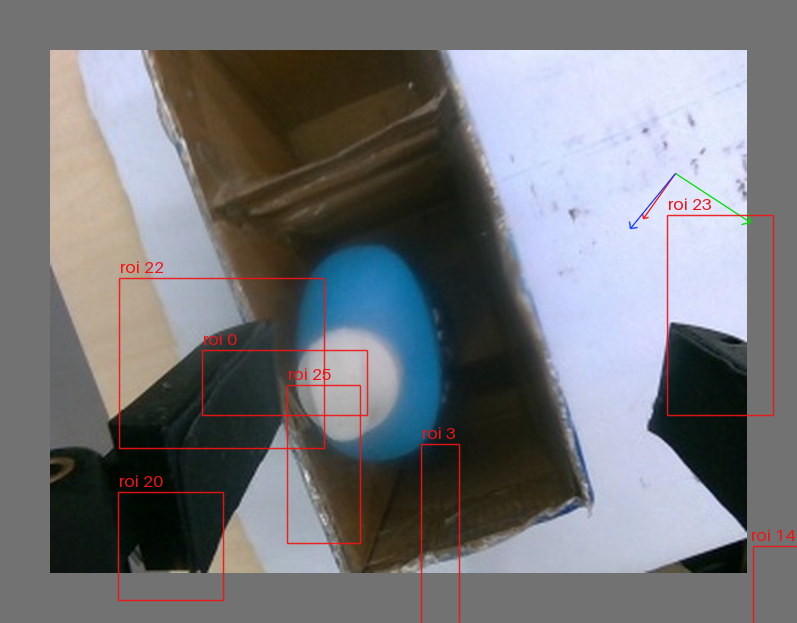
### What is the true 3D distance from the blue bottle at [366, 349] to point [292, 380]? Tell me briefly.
Looks like 6.1 cm.

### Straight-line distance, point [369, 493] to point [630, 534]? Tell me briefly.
The distance is about 21.6 cm.

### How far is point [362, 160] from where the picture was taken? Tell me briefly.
Maybe 19.6 cm.

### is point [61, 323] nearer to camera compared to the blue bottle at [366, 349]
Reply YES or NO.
NO

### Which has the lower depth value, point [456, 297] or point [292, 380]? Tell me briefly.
It looks like point [292, 380] is nearer.

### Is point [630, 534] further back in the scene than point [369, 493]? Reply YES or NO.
YES

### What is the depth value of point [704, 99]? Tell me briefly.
I'd say 31.5 cm.

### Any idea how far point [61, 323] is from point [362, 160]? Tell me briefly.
Somewhere around 110.0 cm.

